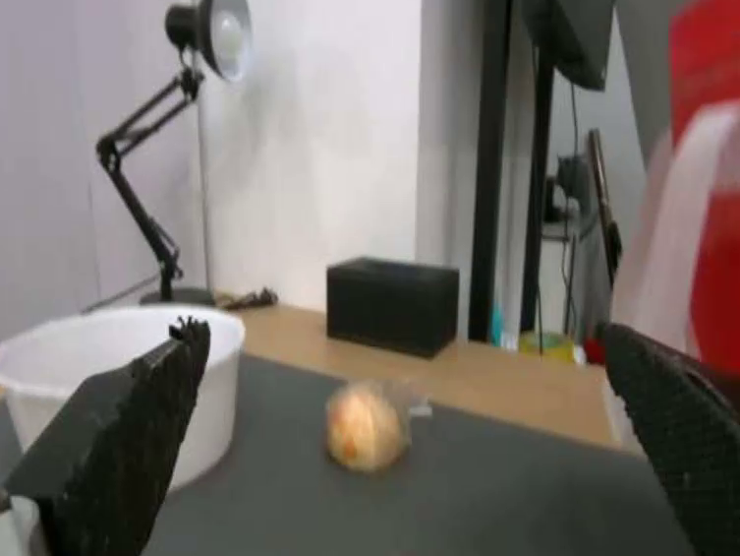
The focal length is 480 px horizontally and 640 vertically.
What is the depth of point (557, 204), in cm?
199.6
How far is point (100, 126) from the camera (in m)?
1.212
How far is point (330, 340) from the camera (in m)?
0.832
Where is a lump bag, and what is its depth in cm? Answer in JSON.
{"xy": [369, 428], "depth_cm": 46.6}
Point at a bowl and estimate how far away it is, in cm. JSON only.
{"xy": [80, 346], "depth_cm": 53.3}
